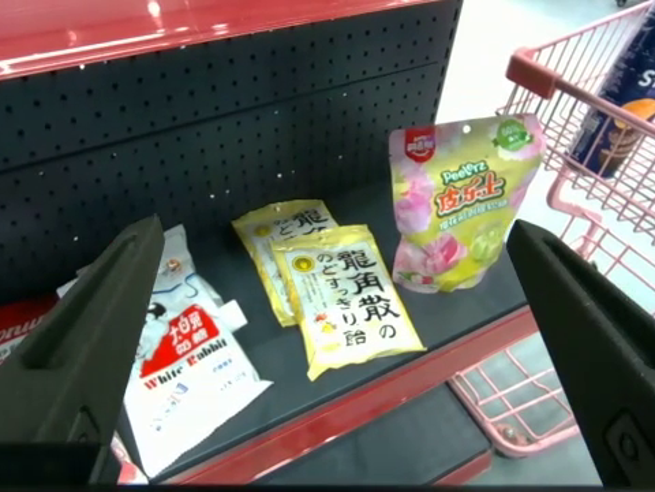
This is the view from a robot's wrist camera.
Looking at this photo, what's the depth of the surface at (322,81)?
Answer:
Approx. 55.5 centimeters.
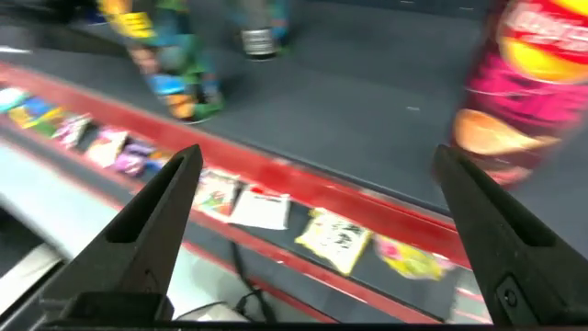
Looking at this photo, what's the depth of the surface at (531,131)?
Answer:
Approx. 17.0 centimeters.
